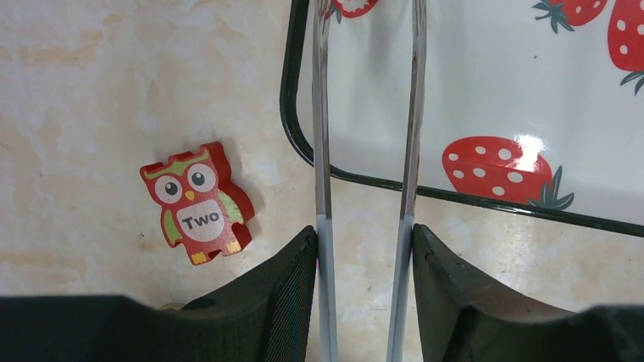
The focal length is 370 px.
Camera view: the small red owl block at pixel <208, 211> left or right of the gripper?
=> The small red owl block at pixel <208, 211>? left.
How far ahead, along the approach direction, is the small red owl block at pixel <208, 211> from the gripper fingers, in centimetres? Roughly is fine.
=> Around 5 centimetres forward.
